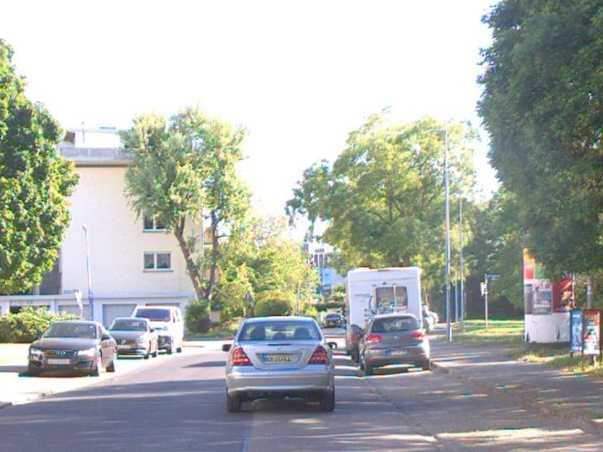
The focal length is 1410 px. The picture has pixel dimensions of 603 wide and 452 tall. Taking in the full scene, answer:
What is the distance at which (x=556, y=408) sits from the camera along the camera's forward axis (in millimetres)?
20308

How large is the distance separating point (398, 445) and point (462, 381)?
1406 centimetres

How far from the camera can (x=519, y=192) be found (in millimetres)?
24802

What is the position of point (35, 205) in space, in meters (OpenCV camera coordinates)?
(-9.79, -0.71, 51.60)

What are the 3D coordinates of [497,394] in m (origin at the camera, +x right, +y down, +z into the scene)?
(3.52, 2.91, 25.26)

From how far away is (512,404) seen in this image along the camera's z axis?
2271 centimetres

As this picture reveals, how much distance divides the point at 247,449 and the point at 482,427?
410 cm

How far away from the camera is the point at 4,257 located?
51142mm

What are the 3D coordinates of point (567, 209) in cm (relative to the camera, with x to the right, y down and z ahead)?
(434, -25, 2305)

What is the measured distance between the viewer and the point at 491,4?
24796 mm

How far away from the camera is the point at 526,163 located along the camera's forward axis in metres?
24.9

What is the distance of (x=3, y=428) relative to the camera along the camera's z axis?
66.9 feet

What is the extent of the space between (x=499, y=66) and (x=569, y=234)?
10.2 ft

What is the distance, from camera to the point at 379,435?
1790 cm

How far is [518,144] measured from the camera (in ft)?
80.1

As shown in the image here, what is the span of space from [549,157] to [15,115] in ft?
105

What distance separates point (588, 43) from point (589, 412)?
6689 mm
